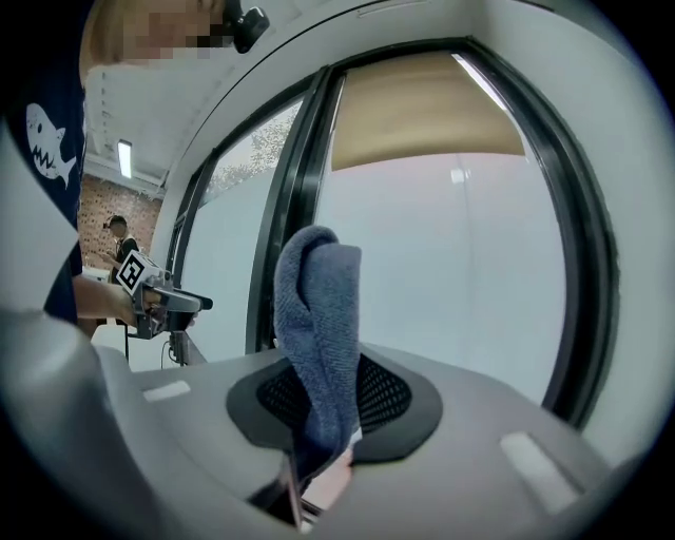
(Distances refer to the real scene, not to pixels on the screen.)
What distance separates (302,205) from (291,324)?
491 millimetres

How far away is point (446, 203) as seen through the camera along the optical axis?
0.325 m

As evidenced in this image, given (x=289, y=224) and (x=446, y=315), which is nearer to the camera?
(x=446, y=315)

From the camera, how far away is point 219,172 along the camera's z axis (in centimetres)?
122.2

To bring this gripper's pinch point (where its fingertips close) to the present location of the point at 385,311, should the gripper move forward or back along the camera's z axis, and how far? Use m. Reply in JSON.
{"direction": "forward", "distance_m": 0.246}

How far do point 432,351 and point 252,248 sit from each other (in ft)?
2.464

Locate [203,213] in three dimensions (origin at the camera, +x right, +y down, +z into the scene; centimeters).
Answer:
(-125.9, -48.8, 118.3)

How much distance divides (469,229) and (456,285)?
133mm

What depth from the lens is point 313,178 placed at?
0.500 meters

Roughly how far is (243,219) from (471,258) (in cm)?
95.6

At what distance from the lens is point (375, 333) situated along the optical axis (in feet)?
1.158

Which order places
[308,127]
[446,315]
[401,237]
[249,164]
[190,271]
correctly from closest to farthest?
[446,315] → [401,237] → [308,127] → [249,164] → [190,271]

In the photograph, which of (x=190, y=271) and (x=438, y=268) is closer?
(x=438, y=268)

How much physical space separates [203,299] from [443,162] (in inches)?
26.22

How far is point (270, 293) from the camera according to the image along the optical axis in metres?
0.468

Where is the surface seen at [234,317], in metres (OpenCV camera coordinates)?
(-0.492, 0.249, 0.660)

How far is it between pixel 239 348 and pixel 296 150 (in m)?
0.880

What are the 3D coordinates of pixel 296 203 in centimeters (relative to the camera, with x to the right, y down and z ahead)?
(-13.6, -20.9, 49.9)

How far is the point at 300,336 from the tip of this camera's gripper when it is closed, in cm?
3.7

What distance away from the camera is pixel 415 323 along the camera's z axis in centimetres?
32.1

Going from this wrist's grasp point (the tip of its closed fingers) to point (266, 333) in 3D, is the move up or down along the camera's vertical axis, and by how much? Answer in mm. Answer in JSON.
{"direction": "down", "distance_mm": 157}

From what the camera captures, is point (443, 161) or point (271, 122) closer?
point (443, 161)

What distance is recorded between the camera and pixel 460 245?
0.302 meters

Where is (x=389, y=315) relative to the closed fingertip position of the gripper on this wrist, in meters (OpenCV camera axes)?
(0.126, 0.062, 0.241)

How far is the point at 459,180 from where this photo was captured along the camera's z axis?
315mm

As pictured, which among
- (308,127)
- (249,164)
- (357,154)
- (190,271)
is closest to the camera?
(357,154)

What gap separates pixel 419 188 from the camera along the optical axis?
14.11 inches
